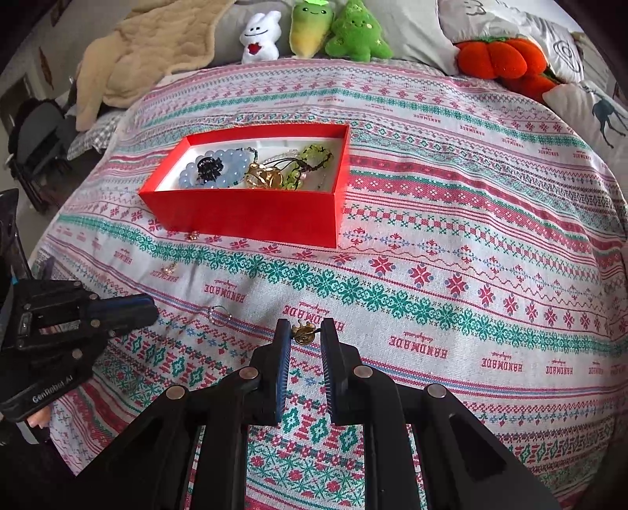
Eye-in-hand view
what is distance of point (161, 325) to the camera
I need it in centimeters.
around 16.4 cm

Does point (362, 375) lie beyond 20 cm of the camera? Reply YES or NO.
NO

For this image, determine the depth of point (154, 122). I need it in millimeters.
around 412 mm

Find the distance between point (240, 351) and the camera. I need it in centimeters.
around 15.0 cm

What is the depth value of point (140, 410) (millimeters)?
around 119 mm

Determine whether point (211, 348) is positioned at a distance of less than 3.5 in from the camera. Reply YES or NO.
NO

